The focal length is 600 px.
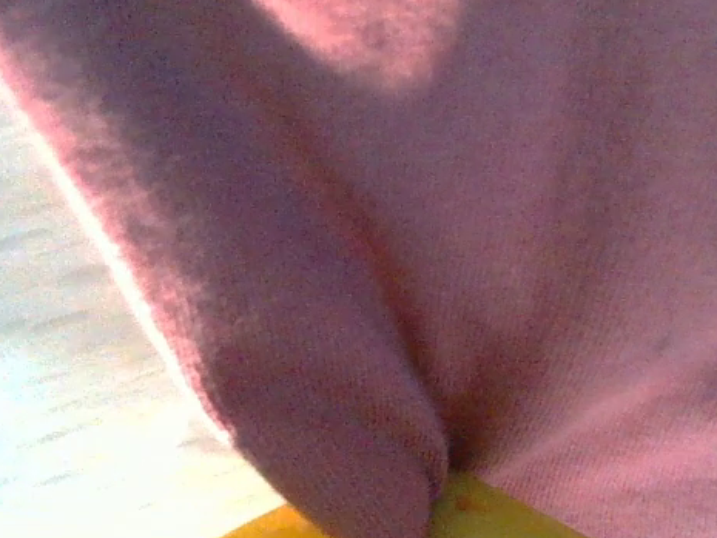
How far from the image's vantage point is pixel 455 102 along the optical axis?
0.258 feet

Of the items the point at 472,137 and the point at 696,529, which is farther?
the point at 696,529

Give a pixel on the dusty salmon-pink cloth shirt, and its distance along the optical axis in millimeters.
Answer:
(599, 228), 84 millimeters

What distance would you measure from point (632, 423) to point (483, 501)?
1.25 inches

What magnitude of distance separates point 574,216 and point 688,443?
0.148ft

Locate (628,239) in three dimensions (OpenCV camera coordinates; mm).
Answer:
(39, -4, 85)

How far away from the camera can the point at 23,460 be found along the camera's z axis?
0.098 metres

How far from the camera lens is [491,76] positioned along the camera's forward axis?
3.05 inches

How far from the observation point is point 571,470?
9.5 centimetres

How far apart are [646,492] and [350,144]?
0.255 ft

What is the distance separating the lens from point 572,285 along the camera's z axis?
0.086 metres

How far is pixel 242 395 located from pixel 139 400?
22mm

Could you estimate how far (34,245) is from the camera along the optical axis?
0.085 meters

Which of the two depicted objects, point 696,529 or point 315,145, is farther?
point 696,529

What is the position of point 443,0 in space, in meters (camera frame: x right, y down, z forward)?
(0.011, -0.033, 0.075)

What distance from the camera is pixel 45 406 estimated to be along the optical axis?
3.70 inches

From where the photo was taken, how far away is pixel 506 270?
3.33 inches
